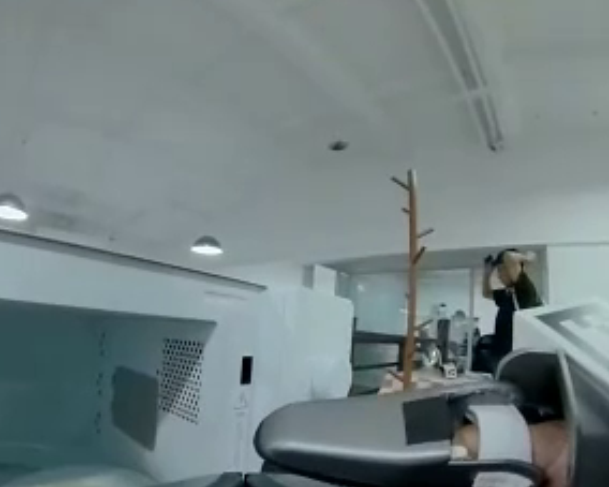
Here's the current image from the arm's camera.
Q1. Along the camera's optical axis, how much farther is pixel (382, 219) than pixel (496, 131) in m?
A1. 0.92 meters

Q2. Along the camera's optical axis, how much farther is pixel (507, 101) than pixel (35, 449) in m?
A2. 3.01 meters

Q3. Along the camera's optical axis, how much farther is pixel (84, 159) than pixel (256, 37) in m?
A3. 0.89 meters

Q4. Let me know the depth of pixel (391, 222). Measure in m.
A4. 4.58 meters

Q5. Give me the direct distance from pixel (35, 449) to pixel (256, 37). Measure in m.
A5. 3.31 meters

